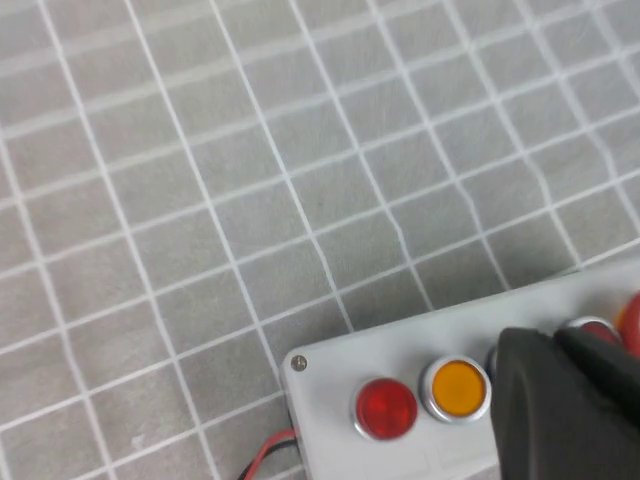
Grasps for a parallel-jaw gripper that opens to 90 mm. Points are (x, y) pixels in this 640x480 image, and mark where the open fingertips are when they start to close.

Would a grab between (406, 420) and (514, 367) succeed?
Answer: No

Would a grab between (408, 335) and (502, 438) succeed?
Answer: Yes

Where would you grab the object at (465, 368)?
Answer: [[446, 331], [456, 449]]

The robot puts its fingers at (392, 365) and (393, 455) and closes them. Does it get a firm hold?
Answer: Yes

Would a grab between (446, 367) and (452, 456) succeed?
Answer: No

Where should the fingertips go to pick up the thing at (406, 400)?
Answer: [[377, 466], [385, 354]]

